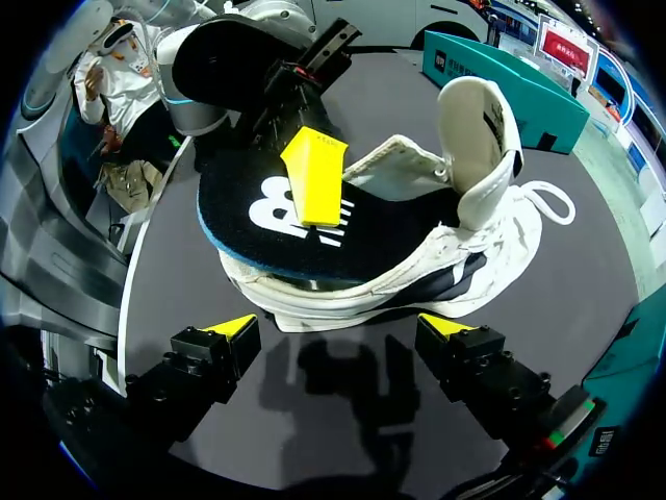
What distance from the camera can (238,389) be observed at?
15.8 centimetres

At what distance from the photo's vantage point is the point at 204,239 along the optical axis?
0.812ft

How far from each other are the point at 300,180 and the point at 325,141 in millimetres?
21

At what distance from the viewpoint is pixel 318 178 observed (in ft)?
0.290

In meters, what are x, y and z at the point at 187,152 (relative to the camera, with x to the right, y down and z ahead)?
(-0.331, -0.192, 0.378)

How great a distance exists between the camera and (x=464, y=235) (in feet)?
0.313

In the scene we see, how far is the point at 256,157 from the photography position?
88 millimetres

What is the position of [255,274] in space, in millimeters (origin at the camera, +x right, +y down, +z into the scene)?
(-42, 18, 107)

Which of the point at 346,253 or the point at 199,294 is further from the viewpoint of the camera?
the point at 199,294

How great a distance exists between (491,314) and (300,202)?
203mm

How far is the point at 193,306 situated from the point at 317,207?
0.701 feet

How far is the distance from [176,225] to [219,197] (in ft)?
0.923

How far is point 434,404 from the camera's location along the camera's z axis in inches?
5.35

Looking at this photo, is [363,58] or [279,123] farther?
[363,58]

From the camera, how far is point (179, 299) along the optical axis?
21.0 centimetres

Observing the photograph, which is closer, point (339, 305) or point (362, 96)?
point (339, 305)

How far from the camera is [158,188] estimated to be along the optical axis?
33.8cm

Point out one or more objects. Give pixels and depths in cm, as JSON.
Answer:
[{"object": "white shoe", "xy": [458, 240], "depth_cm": 9.4}]
